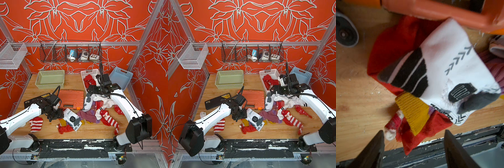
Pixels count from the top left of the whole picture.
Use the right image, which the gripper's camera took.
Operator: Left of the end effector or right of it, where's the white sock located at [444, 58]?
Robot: right
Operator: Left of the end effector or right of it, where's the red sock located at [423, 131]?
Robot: right
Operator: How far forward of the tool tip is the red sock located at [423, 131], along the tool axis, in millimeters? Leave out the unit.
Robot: 47
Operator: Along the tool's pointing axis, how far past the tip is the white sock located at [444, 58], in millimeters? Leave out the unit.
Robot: 47
